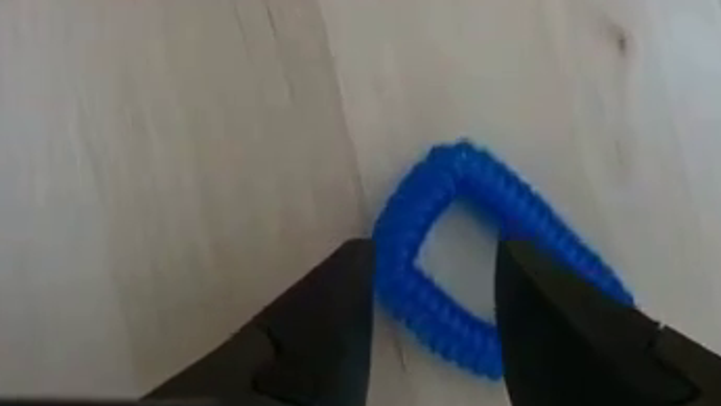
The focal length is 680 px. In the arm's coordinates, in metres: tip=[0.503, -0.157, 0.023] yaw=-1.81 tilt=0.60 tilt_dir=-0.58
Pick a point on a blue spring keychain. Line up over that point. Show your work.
Blue spring keychain: pixel (477, 260)
Spot straight below the gripper: (414, 277)
Error right in the picture: about 0.015 m
Error up in the picture: about 0.004 m
Picture right, in the arm's axes = (cos(yaw), sin(yaw)) = (cos(-1.81), sin(-1.81)) = (-0.237, -0.972)
Picture up, in the arm's axes = (-sin(yaw), cos(yaw)) = (0.972, -0.237)
Move = error right * picture right + error up * picture up = 0.015 * (-0.237, -0.972) + 0.004 * (0.972, -0.237) = (0.000, -0.016) m
Goal = tip + move = (0.503, -0.157) + (0.000, -0.016) = (0.503, -0.173) m
Distance to move = sqrt(0.000^2 + (-0.016)^2) = 0.016 m
Lined up before the move (within 0.02 m)? 0.016 < 0.02, so yes
